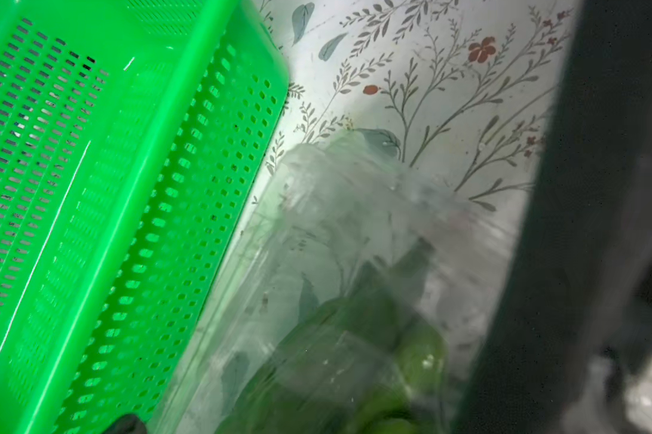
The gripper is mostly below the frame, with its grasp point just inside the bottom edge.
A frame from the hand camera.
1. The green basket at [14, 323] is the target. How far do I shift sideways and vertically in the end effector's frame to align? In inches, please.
The in-plane displacement from the gripper axis to the green basket at [14, 323] amounts to 10.7 inches left and 5.9 inches down.
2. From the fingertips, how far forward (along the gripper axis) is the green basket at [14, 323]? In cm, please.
Roughly 19.9 centimeters.
